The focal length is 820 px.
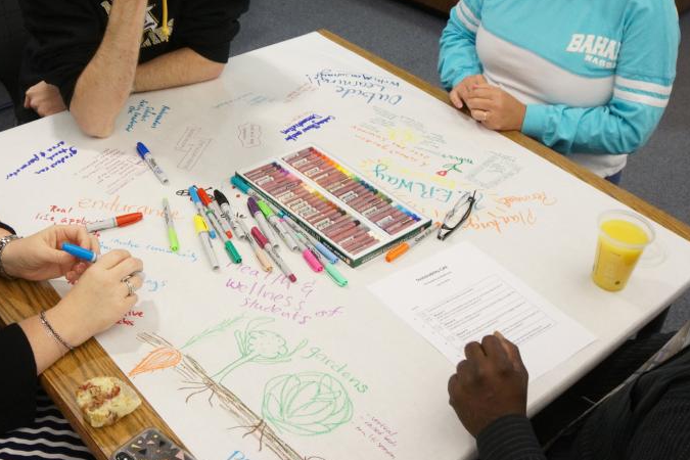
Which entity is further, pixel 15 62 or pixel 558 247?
pixel 15 62

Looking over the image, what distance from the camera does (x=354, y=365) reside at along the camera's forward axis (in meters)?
1.16

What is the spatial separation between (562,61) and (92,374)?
122cm

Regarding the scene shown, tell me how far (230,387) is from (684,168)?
246cm

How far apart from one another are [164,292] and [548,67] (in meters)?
1.04

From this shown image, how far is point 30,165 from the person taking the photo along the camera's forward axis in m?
1.52

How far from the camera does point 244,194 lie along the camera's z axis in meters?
1.47

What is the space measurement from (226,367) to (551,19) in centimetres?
113

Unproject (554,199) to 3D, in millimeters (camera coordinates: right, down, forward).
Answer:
(371, -56, 1520)

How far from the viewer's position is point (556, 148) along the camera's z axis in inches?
71.2

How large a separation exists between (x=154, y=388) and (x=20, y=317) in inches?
11.4

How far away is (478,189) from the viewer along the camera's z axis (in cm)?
153

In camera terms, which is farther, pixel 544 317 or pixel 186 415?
pixel 544 317

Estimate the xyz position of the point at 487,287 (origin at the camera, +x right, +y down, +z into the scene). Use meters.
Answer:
(0.22, 0.09, 1.32)

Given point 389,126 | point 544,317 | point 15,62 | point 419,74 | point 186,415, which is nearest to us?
point 186,415

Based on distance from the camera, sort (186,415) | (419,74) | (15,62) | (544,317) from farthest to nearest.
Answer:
1. (419,74)
2. (15,62)
3. (544,317)
4. (186,415)

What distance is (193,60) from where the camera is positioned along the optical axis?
1783mm

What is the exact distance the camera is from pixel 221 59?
1.81m

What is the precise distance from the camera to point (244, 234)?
4.48 ft

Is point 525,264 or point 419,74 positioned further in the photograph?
point 419,74

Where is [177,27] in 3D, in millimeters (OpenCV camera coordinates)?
(-390, -473, 1849)

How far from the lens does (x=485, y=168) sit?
159cm

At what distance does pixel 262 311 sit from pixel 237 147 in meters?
0.47
